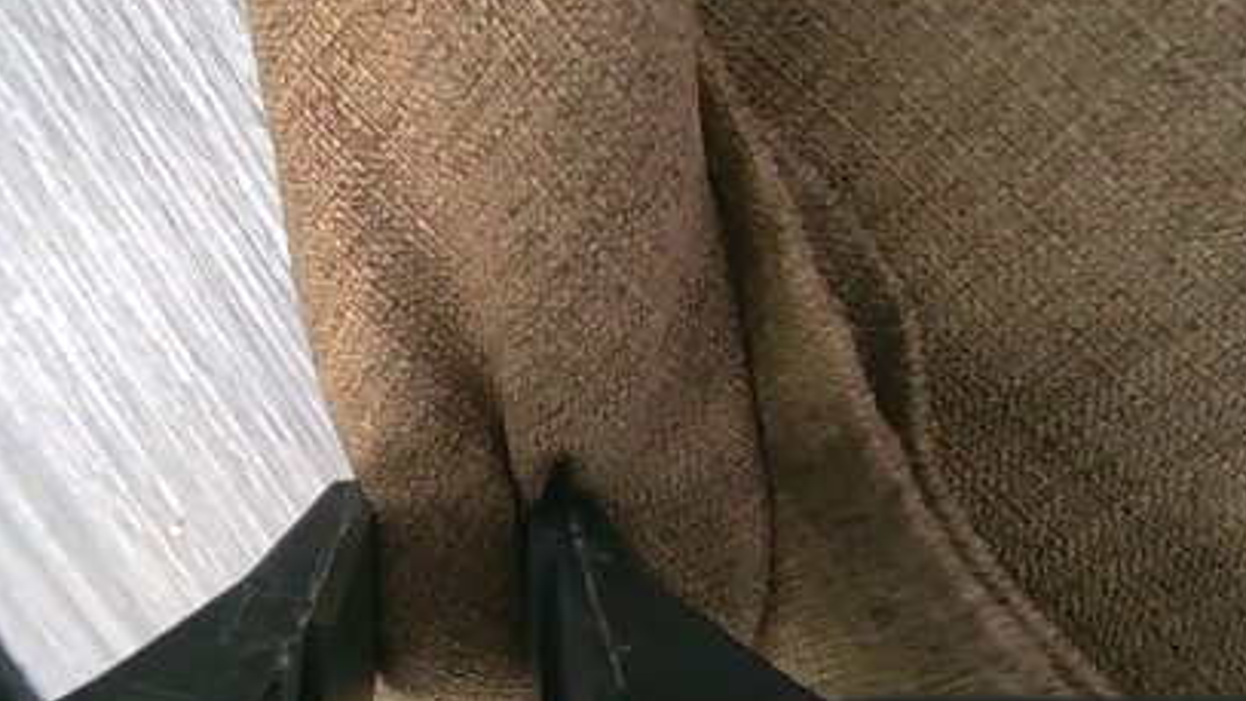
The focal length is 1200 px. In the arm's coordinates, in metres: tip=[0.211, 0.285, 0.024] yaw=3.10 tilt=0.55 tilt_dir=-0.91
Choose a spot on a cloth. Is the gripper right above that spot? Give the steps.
Cloth: at (867, 93)
Going straight down, the gripper lands at: (465, 519)
Error right in the picture ≈ 0.040 m
Error up in the picture ≈ 0.056 m
Picture right, in the arm's axes = (cos(yaw), sin(yaw)) = (cos(3.10), sin(3.10)) = (-0.999, 0.042)
Picture up, in the arm's axes = (-sin(yaw), cos(yaw)) = (-0.042, -0.999)
Move = error right × picture right + error up × picture up = 0.040 × (-0.999, 0.042) + 0.056 × (-0.042, -0.999) = (-0.042, -0.054) m
New position = tip + move = (0.211, 0.285) + (-0.042, -0.054) = (0.169, 0.231) m
Length of the move = √((-0.042)² + (-0.054)²) = 0.068 m
Lined up (within 0.02 m)? 0.068 ≥ 0.02, so no
